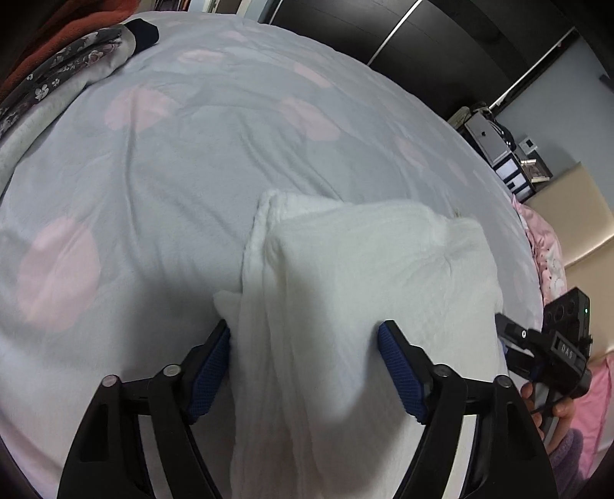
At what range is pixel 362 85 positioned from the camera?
0.385m

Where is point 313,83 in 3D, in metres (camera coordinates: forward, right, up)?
(0.286, 0.011, 0.271)

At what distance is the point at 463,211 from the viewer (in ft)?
1.079

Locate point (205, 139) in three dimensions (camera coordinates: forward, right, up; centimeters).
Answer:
(16.2, -8.2, 10.0)

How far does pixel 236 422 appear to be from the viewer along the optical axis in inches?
3.91

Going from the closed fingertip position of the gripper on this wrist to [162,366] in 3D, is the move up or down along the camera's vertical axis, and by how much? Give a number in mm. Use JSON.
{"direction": "down", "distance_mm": 19}

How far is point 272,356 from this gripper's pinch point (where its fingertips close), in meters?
0.027

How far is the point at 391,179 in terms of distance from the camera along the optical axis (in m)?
0.250

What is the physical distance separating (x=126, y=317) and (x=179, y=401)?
65 millimetres

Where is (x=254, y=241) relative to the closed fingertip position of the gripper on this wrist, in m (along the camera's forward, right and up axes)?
(0.013, -0.032, 0.047)

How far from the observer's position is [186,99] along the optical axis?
171mm

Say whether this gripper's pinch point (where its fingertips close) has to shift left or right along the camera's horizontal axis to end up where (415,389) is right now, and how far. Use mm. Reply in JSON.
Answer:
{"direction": "right", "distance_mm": 41}

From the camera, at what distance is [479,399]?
60mm

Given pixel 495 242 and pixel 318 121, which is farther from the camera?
pixel 495 242

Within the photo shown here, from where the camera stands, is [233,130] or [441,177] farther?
[441,177]

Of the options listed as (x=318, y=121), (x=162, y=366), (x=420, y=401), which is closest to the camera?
(x=420, y=401)

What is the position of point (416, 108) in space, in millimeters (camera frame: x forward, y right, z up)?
(497, 300, 417)

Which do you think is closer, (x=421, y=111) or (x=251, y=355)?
(x=251, y=355)

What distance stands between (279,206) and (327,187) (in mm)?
59

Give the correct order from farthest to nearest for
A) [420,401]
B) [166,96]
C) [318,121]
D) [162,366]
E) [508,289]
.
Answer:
[508,289] > [318,121] > [166,96] > [162,366] > [420,401]

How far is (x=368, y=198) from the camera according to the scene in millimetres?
215

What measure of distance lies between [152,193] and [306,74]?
0.322 metres

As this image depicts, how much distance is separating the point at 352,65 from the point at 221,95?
0.473 meters

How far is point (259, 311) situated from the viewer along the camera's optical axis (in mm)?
126

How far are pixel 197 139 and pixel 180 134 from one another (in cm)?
1.6

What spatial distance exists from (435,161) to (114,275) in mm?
468

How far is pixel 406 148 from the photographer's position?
0.316m
